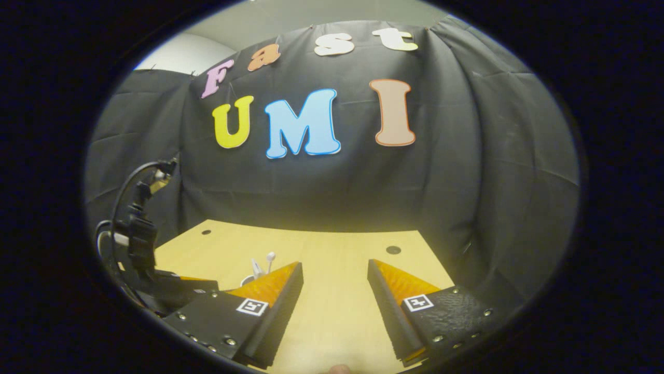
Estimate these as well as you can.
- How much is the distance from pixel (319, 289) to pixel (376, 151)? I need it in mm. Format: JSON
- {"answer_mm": 526}
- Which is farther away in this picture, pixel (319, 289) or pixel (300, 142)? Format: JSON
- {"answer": "pixel (300, 142)"}
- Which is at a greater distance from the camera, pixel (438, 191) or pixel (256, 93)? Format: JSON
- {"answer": "pixel (256, 93)"}
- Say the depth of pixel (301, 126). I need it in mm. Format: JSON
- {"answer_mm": 621}
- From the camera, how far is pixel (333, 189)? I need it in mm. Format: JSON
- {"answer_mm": 652}
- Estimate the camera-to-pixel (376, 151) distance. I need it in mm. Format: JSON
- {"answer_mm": 574}
